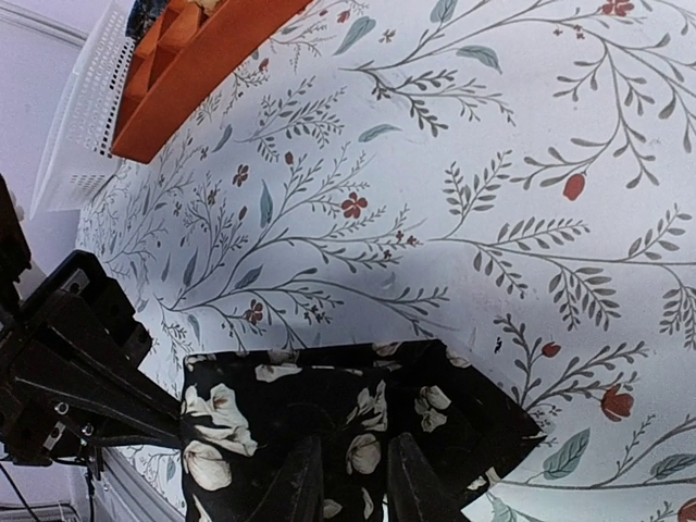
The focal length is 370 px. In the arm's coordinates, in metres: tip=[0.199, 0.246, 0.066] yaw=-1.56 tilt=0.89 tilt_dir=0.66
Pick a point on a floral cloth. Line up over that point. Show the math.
Floral cloth: at (250, 407)
Going straight down, the gripper lands at: (363, 445)
Gap right in the image ≈ -0.021 m
Gap up in the image ≈ 0.012 m
Image right, in the arm's axes = (cos(yaw), sin(yaw)) = (cos(-1.56), sin(-1.56)) = (0.011, -1.000)
Image up, in the arm's axes = (-sin(yaw), cos(yaw)) = (1.000, 0.011)
Move = gap right × image right + gap up × image up = -0.021 × (0.011, -1.000) + 0.012 × (1.000, 0.011) = (0.012, 0.021) m
Goal = tip + move = (0.199, 0.246) + (0.012, 0.021) = (0.211, 0.267) m
Length of the move = √(0.012² + 0.021²) = 0.024 m
Lined up before the move (within 0.02 m)? 0.024 ≥ 0.02, so no
